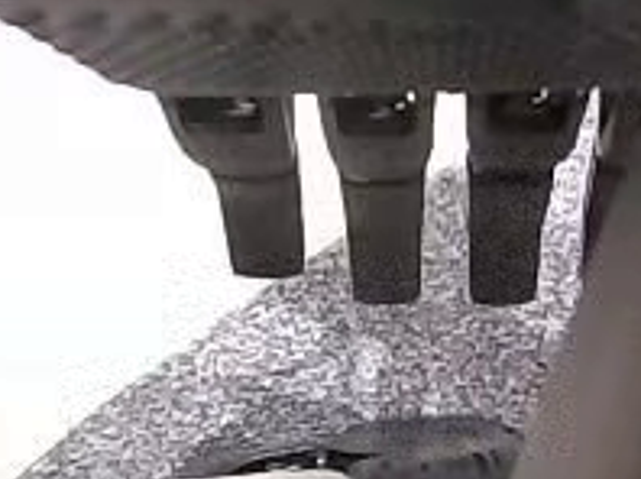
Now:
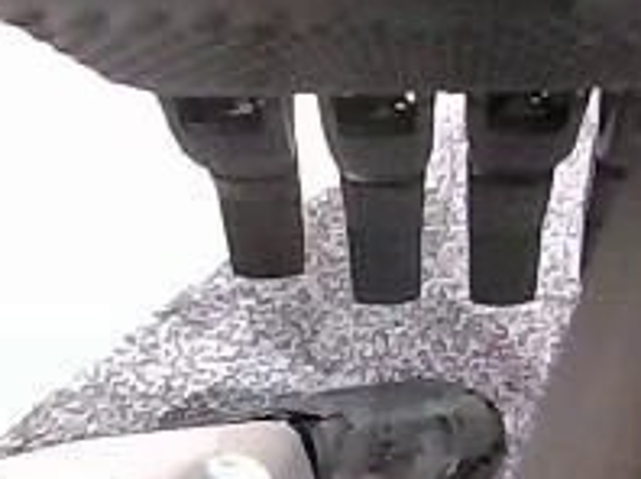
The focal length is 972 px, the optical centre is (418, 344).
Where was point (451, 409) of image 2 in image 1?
[488, 447]
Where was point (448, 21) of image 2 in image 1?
on the gripper
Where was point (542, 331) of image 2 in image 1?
hidden
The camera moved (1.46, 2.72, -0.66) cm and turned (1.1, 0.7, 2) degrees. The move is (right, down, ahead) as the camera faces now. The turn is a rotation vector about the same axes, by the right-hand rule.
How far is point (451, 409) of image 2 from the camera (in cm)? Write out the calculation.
In image 1: (488, 447)
Lens distortion: small
Without the rotation = (488, 447) rotated by (-1.1, -0.7, -2) degrees = (480, 464)
Shift in y = 464 - 409 = 55 px
Pixels from centre = 464 - 344 = 120 px
Depth = (focal length × move down - pixels from centre × move ahead) / shift = (972 × 2.72 - 120 × (-0.66)) / 55 = (2643.84 - (-79.2)) / 55 = 2723.04 / 55 = 49.5 cm
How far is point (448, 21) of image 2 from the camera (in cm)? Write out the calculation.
In image 1: it moves with the camera, so can't triangulate
Estimated depth ≈ 6.3 cm
